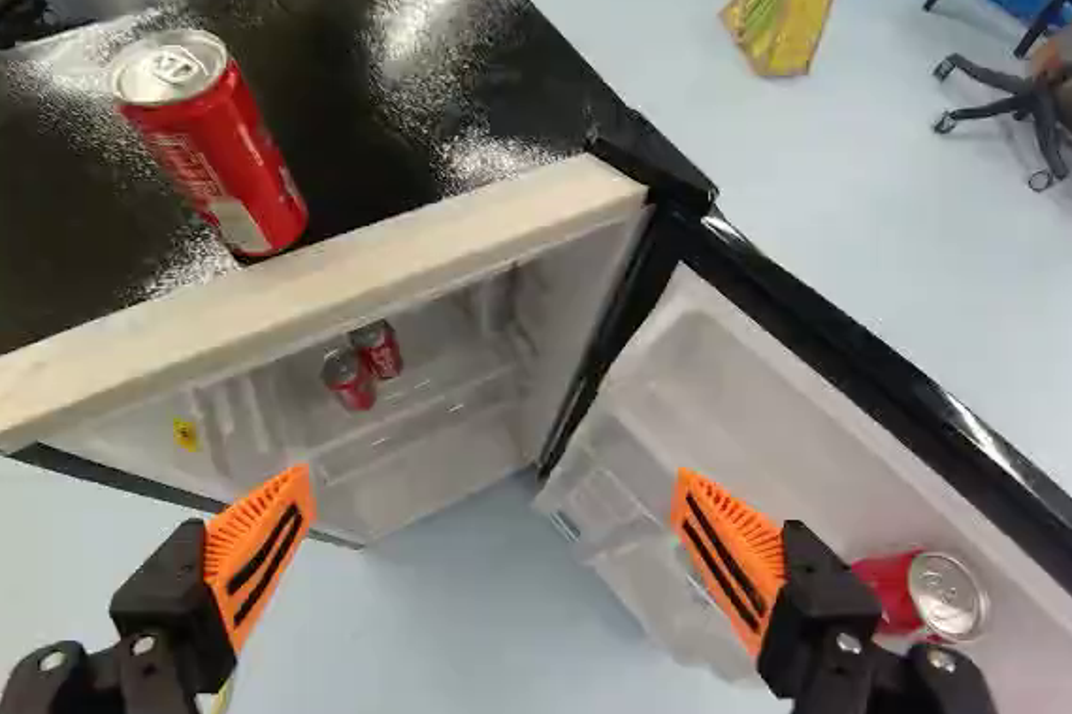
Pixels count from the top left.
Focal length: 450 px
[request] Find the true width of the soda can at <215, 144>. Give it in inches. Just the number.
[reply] 2.2
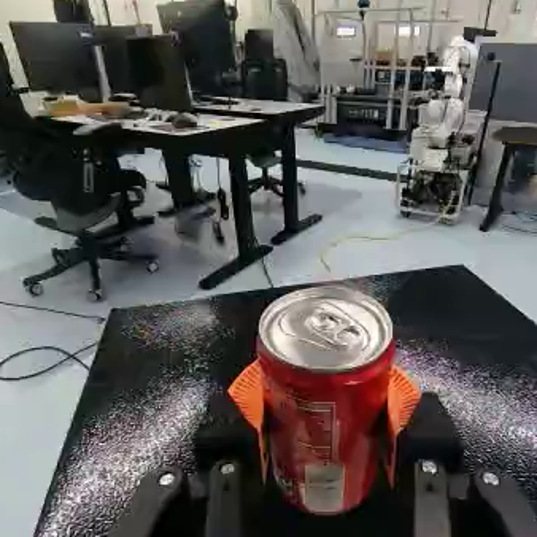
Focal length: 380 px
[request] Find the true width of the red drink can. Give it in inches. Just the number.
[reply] 2.0
